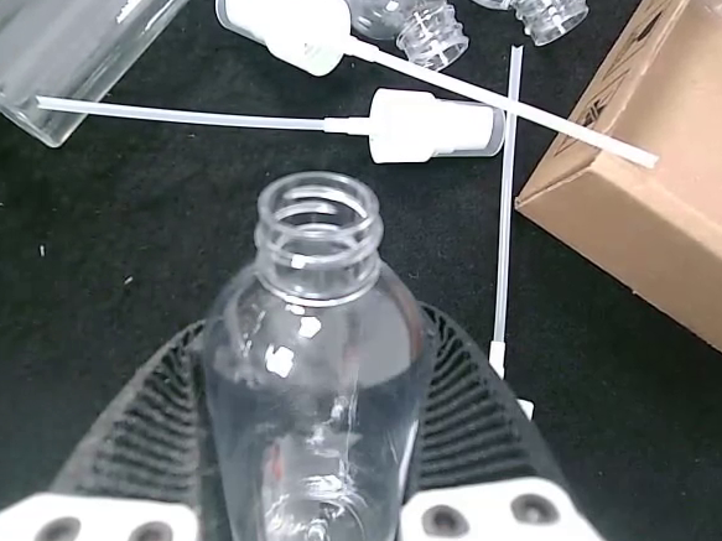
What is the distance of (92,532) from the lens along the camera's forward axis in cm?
7.3

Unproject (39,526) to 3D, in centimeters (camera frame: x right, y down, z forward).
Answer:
(-4.2, 3.3, 7.3)

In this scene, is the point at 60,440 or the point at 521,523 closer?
the point at 521,523

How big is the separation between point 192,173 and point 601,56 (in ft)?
0.503

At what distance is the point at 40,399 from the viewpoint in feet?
0.559

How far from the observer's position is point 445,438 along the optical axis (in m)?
0.094

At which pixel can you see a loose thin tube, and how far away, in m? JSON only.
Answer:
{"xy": [507, 187], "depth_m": 0.196}

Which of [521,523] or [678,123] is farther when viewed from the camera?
[678,123]

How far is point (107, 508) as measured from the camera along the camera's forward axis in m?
0.077

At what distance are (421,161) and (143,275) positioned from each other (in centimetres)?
10.0

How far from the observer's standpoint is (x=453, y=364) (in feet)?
0.364

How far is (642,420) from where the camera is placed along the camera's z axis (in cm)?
19.2

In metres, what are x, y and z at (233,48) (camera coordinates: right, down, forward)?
(-0.044, -0.076, 0.191)

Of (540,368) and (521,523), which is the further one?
(540,368)

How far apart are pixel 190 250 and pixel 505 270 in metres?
0.106

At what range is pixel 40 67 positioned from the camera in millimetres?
161

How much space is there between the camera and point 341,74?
0.637ft

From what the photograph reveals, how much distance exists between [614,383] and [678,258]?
0.161 ft

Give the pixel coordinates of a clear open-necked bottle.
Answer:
(318, 286)
